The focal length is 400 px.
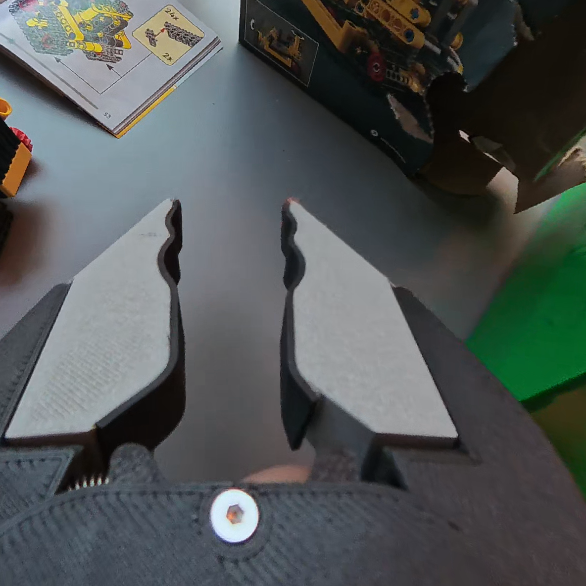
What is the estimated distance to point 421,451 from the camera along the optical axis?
69mm

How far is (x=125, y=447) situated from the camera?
6.0 cm

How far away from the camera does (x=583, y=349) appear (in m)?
0.11

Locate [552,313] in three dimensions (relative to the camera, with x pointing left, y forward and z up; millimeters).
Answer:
(-79, 141, -4)

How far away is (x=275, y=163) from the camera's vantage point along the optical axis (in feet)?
0.69

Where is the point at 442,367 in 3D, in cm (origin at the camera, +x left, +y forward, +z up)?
(-2.6, 8.2, -1.3)

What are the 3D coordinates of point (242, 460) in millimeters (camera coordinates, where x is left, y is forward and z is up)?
(21, 157, -61)

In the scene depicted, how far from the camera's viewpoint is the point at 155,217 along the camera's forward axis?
4.47 inches

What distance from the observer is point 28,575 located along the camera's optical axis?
0.04 meters

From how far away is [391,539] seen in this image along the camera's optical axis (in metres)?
0.06

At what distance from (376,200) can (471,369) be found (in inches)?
5.97

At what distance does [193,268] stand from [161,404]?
0.11m

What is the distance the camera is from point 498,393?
7.9 centimetres

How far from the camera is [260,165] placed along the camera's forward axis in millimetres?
207
